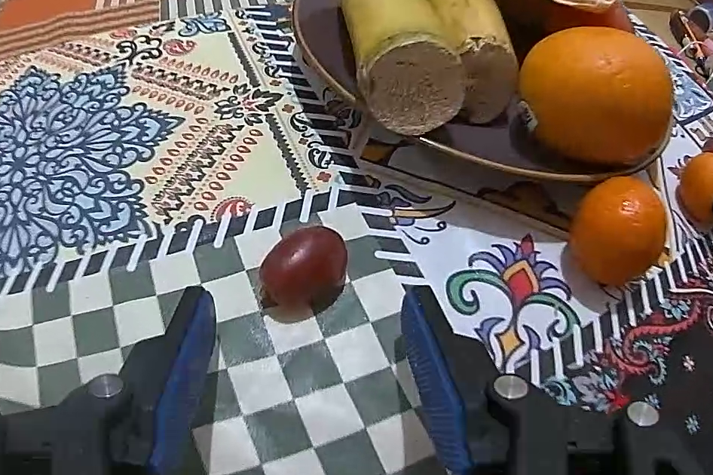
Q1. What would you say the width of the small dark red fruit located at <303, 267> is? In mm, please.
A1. 28

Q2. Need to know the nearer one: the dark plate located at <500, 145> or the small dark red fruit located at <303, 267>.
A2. small dark red fruit

